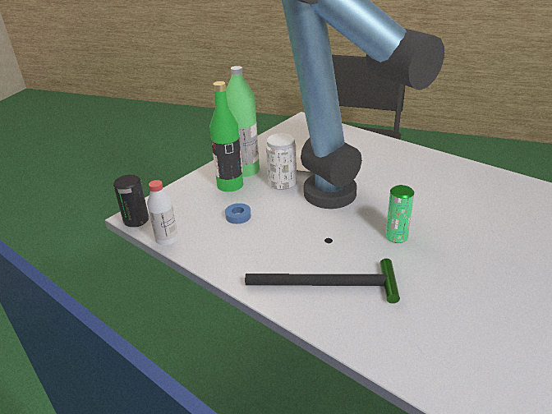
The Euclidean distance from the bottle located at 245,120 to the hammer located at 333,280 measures 53.9 centimeters.
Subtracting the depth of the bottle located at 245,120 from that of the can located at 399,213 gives -23.5 centimeters.
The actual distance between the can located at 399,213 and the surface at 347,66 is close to 162.2 centimeters.
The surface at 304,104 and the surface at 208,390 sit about 124.6 centimeters from each other.
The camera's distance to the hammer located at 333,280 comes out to 101.9 centimeters.
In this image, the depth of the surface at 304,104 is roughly 114.2 centimeters.
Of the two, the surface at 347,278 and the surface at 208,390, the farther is the surface at 208,390.
